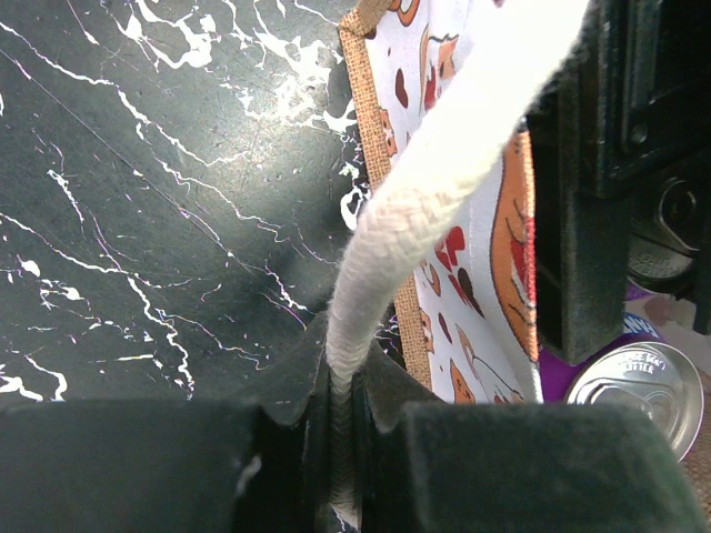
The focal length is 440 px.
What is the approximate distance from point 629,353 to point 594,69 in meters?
0.09

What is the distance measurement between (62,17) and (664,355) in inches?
10.96

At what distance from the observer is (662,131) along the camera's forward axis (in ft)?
0.30

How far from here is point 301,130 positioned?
0.721 feet

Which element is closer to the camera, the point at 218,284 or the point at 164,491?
the point at 164,491

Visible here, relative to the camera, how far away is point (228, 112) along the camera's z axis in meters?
0.21

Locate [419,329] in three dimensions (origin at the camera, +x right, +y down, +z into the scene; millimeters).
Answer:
(39, 32, 236)

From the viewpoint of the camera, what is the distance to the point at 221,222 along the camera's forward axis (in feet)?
0.72

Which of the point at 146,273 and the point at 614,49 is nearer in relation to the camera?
the point at 614,49

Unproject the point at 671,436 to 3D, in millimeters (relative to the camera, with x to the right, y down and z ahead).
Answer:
(110, 57, 146)

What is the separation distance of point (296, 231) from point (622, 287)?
15.2cm

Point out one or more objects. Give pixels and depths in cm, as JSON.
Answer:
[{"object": "purple beverage can", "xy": [636, 386], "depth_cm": 14.1}]

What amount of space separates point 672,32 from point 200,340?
0.717ft

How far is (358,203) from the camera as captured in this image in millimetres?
231

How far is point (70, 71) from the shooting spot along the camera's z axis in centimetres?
19.9

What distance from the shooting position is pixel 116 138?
0.21 metres

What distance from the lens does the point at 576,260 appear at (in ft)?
0.36

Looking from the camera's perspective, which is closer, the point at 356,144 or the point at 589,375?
the point at 589,375
